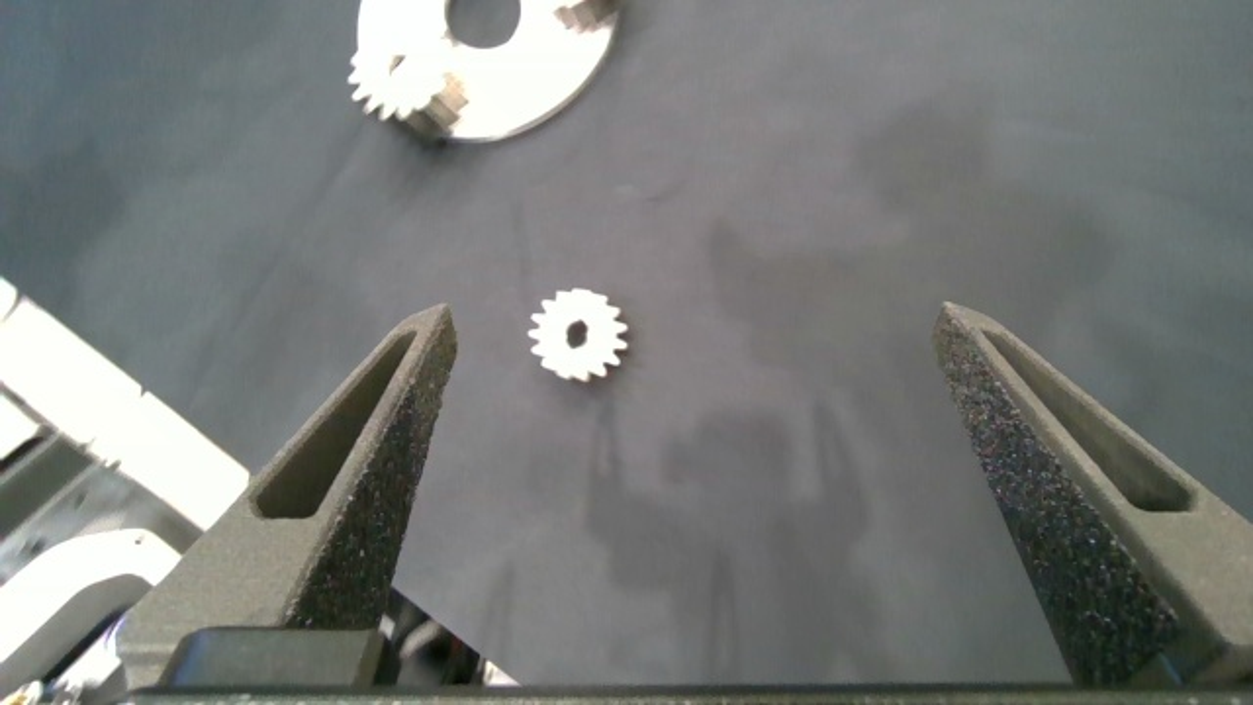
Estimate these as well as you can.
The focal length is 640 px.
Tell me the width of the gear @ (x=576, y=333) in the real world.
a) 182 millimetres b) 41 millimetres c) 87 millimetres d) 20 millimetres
b
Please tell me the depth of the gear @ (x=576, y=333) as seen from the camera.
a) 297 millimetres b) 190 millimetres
a
